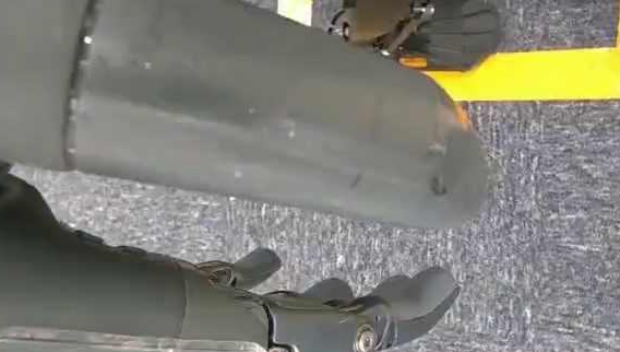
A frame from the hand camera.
> Find which of the surface at <130, 225> and the surface at <452, 77> lies farther from the camera.
The surface at <130, 225>
> How far into the scene is the surface at <536, 187>, counting from the camera? Spell it out.
Fifty-eight centimetres
> Tell me the distance from the camera to the surface at <519, 294>. Spell it out.
Sixty centimetres
